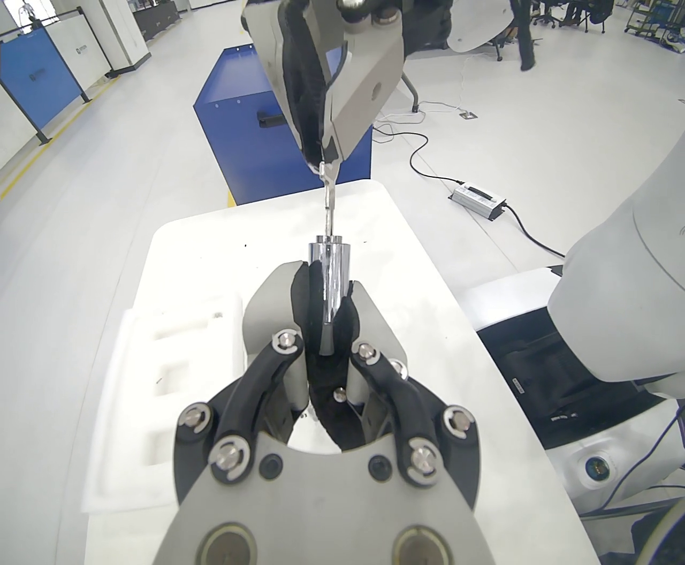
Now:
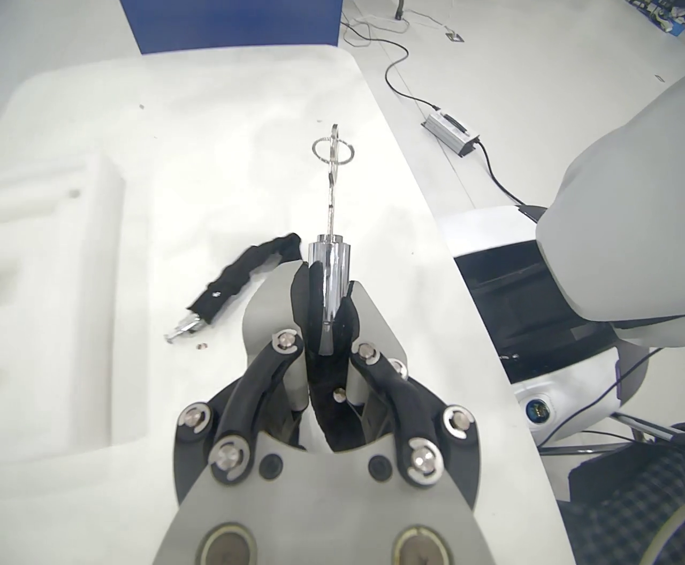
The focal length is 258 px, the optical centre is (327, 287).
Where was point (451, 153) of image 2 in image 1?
[482, 219]
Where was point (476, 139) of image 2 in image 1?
[503, 203]
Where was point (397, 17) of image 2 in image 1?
[414, 110]
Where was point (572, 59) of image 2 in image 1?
[588, 108]
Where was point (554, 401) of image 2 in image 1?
[613, 457]
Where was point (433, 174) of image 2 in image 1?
[467, 240]
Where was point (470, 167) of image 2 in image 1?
[502, 228]
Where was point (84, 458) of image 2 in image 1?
hidden
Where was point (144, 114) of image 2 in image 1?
[248, 251]
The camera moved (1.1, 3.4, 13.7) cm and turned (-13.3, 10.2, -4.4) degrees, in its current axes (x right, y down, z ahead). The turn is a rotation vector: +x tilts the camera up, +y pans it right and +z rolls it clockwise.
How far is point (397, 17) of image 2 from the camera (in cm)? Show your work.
Same point in image 1: (414, 110)
Lens distortion: too large to triangulate
Depth by eye ~ 181.2 cm
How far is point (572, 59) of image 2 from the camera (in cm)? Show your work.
Same point in image 1: (588, 108)
Lens distortion: too large to triangulate
Depth by eye ~ 198.5 cm
